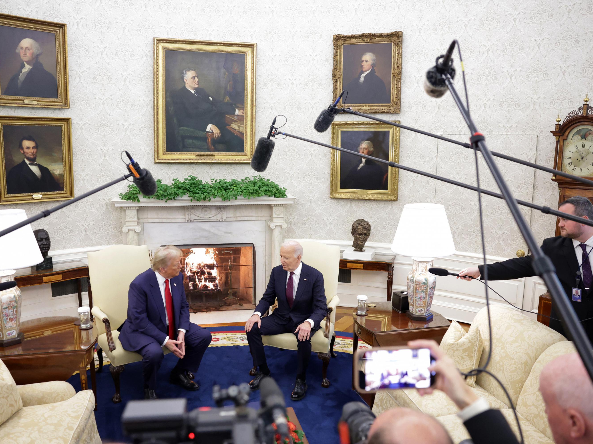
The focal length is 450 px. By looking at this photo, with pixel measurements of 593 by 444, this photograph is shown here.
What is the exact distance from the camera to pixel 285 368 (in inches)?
184

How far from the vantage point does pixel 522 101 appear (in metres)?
5.61

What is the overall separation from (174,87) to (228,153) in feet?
3.78

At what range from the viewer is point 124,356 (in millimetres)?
3875

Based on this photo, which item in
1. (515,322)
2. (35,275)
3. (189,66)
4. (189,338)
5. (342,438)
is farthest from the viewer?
(189,66)

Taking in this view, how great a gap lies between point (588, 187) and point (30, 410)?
5372 millimetres

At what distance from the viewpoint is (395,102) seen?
613 cm

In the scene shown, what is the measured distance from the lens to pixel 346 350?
515 cm

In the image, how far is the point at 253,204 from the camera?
6.33 m

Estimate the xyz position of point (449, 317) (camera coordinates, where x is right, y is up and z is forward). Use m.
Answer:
(2.13, -1.34, 6.28)

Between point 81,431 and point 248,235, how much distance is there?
387 cm

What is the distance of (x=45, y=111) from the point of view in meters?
5.64

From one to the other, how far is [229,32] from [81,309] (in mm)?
4246

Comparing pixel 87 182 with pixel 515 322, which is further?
pixel 87 182

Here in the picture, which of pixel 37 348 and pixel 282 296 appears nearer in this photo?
pixel 37 348

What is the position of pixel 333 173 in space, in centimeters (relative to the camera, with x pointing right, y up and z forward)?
(54, 71, 648)

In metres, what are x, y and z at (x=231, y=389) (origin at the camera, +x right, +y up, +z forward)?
(-0.15, -0.40, 1.06)

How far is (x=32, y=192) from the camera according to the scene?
5578mm

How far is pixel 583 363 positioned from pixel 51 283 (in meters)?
6.18

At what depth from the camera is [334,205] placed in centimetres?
661

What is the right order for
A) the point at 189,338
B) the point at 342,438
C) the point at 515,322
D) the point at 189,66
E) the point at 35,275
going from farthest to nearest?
1. the point at 189,66
2. the point at 35,275
3. the point at 189,338
4. the point at 515,322
5. the point at 342,438

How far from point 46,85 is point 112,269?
9.02 feet

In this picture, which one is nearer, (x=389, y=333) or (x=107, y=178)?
(x=389, y=333)
